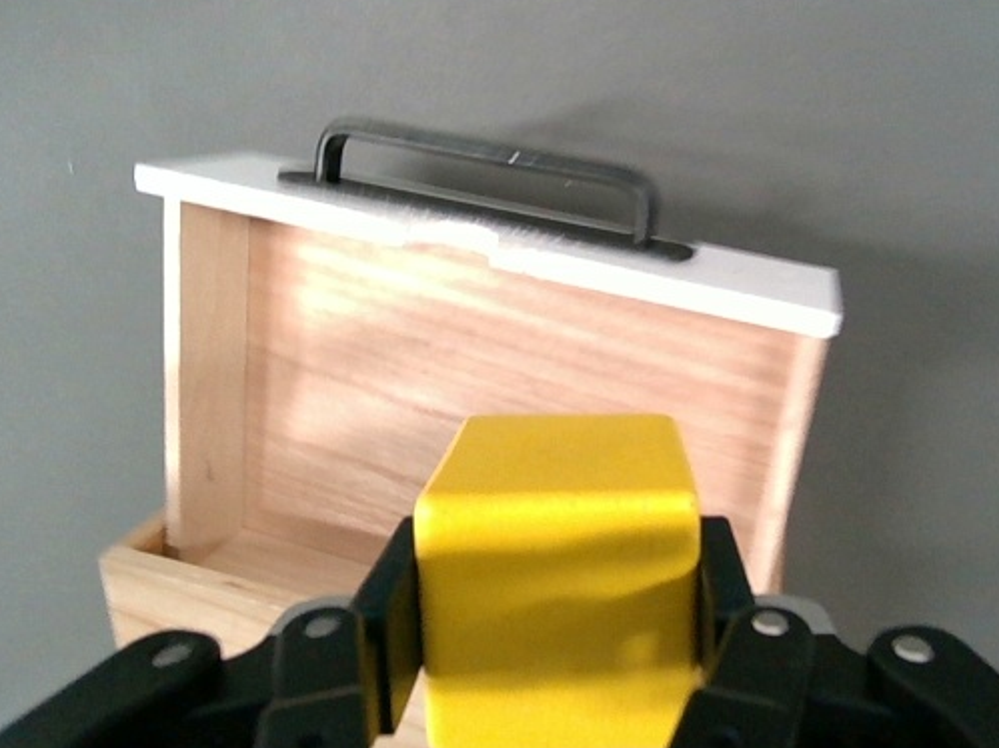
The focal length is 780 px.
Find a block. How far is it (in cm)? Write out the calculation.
Location: (557, 521)
Endpoints: (421, 586), (695, 586)
Apparent size = 695 - 421 = 274 px
True size ≈ 4.8 cm
Depth = focal length × true size / apparent size = 780 × 4.8 / 274 = 13.7 cm
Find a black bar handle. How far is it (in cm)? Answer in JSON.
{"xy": [351, 129], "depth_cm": 36.3}
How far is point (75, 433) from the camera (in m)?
0.649
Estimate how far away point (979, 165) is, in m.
0.416
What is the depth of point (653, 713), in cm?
14.1
